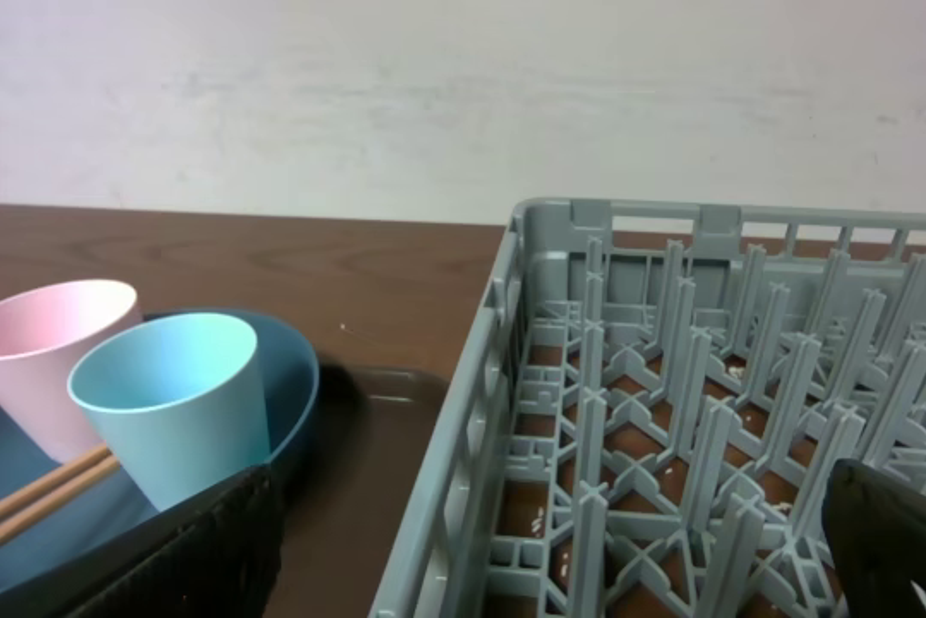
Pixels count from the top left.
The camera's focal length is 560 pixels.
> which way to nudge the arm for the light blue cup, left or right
Left.
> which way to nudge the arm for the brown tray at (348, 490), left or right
Left.
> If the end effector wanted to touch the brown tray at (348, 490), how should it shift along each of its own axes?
Left by 10.5 cm, down by 14.5 cm, forward by 16.1 cm.
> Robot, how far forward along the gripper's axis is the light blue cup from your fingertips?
16.8 cm.
